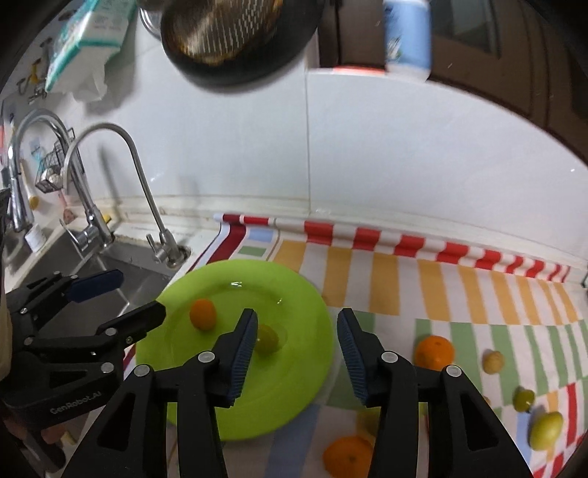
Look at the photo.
Q1. How far into the scene is the surface at <253, 207>, counting from the camera in cm? A rough figure will do.
A1. 35 cm

Q2. Say the depth of the surface at <278, 403>. Measure in cm. A rough figure will do.
A2. 16 cm

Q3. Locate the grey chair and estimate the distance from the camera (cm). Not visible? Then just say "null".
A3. null

